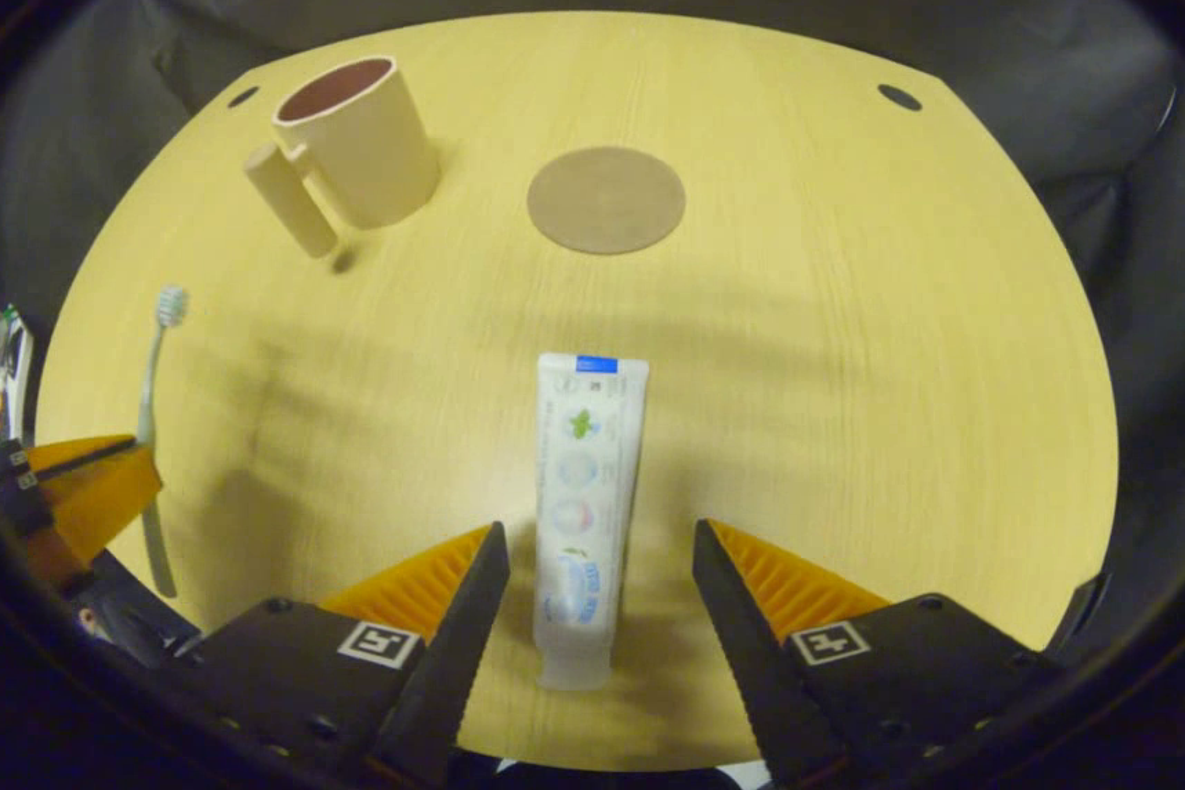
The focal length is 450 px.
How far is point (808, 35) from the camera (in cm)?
41.0
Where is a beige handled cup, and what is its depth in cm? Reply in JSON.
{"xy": [347, 127], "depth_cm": 17.2}
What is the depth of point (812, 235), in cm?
24.5
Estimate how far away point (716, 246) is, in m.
0.239
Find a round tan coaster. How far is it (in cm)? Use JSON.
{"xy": [605, 196], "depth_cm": 25.6}
